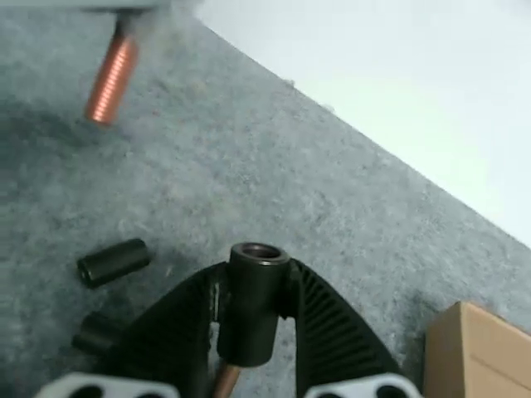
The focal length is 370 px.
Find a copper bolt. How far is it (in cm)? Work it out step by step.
Position in the image: (120, 60)
Edges: (97, 122), (129, 34)
Apparent size = √((129 − 97)² + (122 − 34)²) = 94 px
Physical size ≈ 2.7 cm
Depth = focal length × physical size ÷ apparent size = 370 × 2.7 ÷ 94 = 10.6 cm
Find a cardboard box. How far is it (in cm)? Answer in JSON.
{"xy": [478, 356], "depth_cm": 25.5}
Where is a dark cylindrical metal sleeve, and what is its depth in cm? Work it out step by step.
Position in the image: (257, 267)
Edges: (238, 366), (261, 244)
Apparent size = √((261 − 238)² + (366 − 244)²) = 124 px
Physical size ≈ 4.3 cm
Depth = focal length × physical size ÷ apparent size = 370 × 4.3 ÷ 124 = 12.8 cm
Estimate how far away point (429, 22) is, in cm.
37.1
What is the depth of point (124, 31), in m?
0.109
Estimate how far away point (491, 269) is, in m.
0.352
